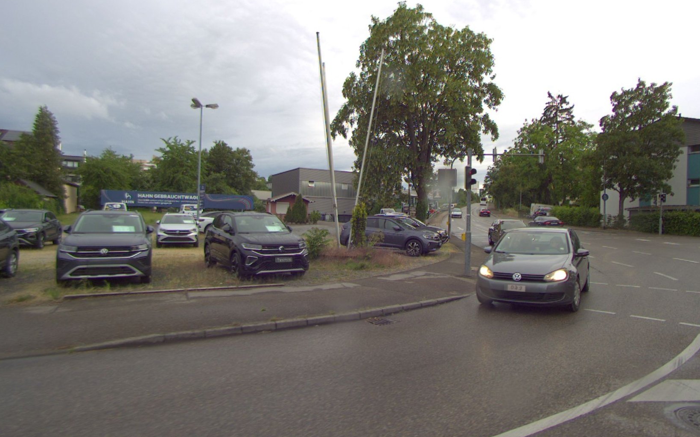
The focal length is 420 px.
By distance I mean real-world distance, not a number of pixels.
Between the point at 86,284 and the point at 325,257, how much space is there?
21.2 feet

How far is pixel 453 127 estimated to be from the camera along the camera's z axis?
26226 millimetres

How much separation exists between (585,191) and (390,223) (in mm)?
51243

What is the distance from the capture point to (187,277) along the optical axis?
31.4 feet

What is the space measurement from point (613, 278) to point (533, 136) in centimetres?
5936

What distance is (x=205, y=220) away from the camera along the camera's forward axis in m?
28.3

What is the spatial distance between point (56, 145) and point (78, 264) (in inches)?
2066

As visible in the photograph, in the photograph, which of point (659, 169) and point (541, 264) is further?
point (659, 169)

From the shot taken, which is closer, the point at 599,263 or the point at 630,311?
the point at 630,311

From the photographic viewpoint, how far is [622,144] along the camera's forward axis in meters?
34.5

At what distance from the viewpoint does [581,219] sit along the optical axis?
1638 inches

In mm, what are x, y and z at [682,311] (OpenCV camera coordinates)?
(5522, 1491, 6929)

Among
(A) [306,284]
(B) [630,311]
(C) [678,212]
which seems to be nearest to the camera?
(B) [630,311]

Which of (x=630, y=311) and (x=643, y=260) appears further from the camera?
(x=643, y=260)

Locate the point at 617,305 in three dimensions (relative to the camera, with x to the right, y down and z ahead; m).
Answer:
(4.82, 1.50, 7.50)

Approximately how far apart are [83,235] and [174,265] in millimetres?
2666

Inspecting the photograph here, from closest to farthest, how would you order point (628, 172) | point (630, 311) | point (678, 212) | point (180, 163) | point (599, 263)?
point (630, 311) → point (599, 263) → point (678, 212) → point (628, 172) → point (180, 163)

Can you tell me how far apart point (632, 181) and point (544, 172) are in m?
26.7

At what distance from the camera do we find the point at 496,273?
7852 mm

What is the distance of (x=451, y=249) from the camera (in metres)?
17.1

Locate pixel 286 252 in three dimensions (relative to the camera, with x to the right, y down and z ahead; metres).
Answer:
(-1.46, 0.74, 9.65)

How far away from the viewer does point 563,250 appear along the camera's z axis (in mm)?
7637

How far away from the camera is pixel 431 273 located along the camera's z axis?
11.2 meters
